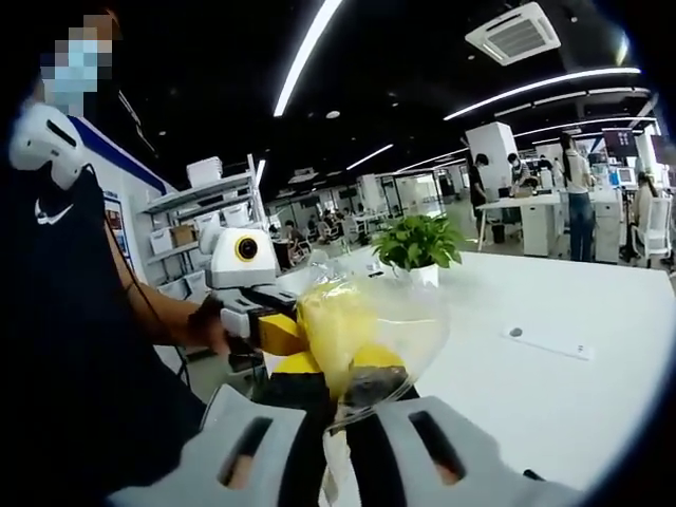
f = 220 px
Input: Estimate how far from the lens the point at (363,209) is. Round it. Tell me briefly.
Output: Estimated at 6.1 m.
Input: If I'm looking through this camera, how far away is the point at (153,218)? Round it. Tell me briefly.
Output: The point at (153,218) sits about 2.2 m away.
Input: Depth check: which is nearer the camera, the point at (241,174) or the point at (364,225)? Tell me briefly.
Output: The nearer one is the point at (241,174).
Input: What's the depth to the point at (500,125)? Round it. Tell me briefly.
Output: About 3.5 m from the camera.
